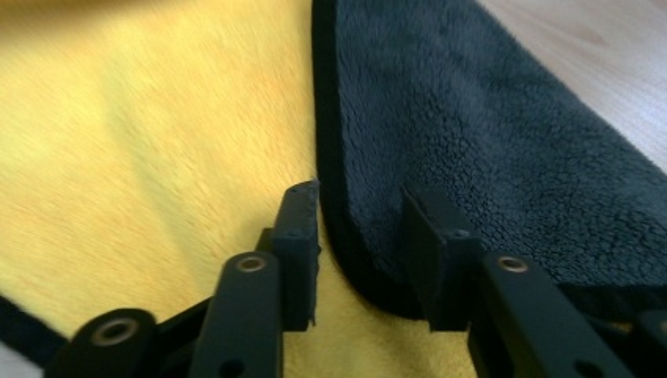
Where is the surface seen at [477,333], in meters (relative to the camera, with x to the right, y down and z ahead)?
(0.029, 0.029, 0.069)

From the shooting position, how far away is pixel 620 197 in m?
0.111

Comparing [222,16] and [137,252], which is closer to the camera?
[137,252]

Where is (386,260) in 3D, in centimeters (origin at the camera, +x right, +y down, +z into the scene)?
(1.5, 2.0, 9.6)

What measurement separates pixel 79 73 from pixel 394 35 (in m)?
0.137

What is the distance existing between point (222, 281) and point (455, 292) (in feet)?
0.157

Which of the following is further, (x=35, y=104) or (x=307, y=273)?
(x=35, y=104)

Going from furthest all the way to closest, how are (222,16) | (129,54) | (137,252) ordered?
(222,16), (129,54), (137,252)

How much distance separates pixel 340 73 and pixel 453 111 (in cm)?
4.7

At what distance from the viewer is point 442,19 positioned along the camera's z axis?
6.48 inches

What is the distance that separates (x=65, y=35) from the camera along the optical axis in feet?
0.484

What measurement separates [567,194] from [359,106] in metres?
0.078

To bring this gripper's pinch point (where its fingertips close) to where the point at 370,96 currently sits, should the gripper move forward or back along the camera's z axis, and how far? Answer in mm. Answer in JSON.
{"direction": "forward", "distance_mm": 22}

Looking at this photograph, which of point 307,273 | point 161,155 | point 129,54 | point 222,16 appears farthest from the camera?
point 222,16

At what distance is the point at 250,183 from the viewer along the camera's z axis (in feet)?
0.357

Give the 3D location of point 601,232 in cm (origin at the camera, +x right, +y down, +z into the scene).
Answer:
(8.2, 1.3, 10.3)

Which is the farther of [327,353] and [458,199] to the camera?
[458,199]

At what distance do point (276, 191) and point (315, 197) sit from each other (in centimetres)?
2.3

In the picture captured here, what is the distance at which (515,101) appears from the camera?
14.4 centimetres

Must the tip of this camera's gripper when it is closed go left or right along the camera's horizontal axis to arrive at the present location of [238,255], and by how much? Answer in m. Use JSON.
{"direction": "left", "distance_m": 0.028}

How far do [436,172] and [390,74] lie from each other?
0.051 meters

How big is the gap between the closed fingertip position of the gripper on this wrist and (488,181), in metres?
0.044

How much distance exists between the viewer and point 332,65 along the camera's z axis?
14.2 centimetres

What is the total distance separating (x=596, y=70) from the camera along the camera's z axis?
161 millimetres

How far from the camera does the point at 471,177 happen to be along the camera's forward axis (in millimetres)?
114

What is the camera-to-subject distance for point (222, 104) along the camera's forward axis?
130 millimetres

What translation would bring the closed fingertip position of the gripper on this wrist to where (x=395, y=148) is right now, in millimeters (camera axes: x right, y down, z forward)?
(13, -21, 9)
